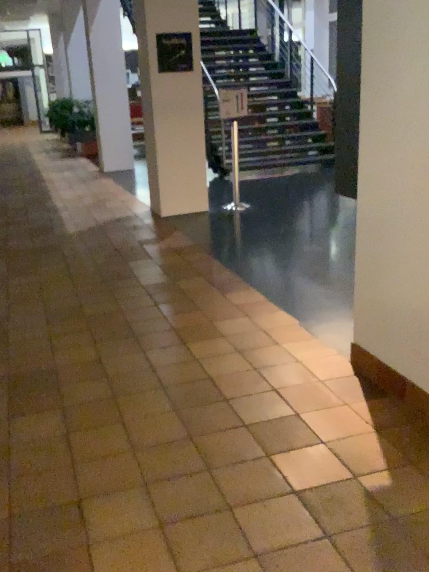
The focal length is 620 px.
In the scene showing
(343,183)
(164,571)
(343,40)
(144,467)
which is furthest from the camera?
(343,183)

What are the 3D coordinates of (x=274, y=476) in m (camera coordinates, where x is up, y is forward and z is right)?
(-0.72, 2.35, 0.23)

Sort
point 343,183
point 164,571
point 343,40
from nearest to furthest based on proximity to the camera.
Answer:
1. point 164,571
2. point 343,40
3. point 343,183

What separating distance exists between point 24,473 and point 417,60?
2246mm

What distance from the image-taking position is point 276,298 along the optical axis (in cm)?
428

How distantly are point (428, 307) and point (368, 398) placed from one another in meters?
0.57

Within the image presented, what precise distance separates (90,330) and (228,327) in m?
0.87

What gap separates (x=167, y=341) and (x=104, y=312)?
0.71 meters

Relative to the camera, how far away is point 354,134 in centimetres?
294

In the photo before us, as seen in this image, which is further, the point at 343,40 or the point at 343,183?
the point at 343,183

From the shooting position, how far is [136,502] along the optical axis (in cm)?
225

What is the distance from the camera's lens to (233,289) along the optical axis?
449cm

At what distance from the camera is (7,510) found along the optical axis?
87.5 inches

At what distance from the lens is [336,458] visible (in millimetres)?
2438

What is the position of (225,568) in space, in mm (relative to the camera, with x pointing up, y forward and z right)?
(-879, 1924, 33)

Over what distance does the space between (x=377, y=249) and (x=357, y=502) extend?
1215 mm

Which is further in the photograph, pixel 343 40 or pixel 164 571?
pixel 343 40

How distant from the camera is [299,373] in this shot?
10.4ft

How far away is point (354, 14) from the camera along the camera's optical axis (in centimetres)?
283

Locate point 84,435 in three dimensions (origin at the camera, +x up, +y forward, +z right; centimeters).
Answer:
(-66, 269, -57)

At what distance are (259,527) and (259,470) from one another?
12.7 inches

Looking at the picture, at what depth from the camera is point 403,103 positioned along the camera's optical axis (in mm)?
2542
